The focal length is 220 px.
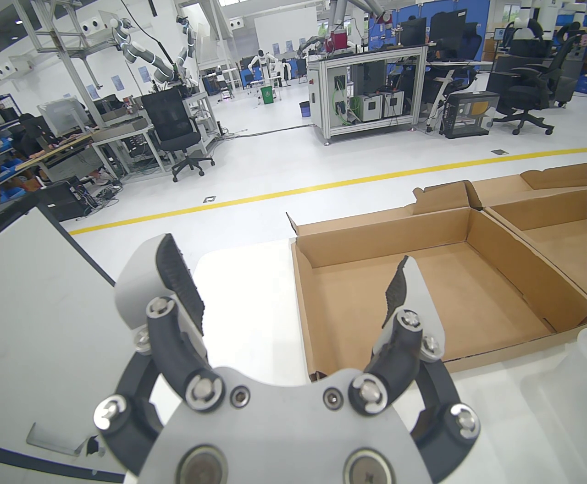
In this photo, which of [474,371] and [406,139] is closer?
[474,371]

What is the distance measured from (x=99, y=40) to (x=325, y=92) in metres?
3.90

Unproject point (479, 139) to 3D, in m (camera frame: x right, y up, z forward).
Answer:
(2.251, 1.229, 2.399)

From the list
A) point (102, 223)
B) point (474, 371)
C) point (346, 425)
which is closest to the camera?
point (346, 425)

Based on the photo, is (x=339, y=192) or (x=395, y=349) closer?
(x=395, y=349)

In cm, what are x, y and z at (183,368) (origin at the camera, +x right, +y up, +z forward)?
(-3.1, -3.8, 6.5)

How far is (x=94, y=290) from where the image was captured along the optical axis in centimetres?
48.7

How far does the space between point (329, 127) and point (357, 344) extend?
3.20m

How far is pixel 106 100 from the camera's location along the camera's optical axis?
12.541 ft

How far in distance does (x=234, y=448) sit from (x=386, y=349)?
2.18 inches

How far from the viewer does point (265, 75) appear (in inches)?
231.54

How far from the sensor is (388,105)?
276.9 cm

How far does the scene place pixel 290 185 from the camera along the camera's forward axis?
229.2 centimetres

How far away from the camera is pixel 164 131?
9.165ft

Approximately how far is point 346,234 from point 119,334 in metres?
0.59

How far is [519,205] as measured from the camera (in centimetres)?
35.4

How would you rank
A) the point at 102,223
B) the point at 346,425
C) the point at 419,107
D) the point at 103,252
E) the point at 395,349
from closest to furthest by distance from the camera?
the point at 346,425
the point at 395,349
the point at 103,252
the point at 102,223
the point at 419,107

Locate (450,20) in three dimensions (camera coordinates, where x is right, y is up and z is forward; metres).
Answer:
(1.826, 2.489, 2.127)

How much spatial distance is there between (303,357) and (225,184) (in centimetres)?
255.3

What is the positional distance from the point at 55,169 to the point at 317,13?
20.097 ft

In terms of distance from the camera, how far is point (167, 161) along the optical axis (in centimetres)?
352.8

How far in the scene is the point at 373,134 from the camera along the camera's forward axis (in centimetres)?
294.8

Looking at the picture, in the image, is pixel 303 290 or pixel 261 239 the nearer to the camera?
pixel 303 290
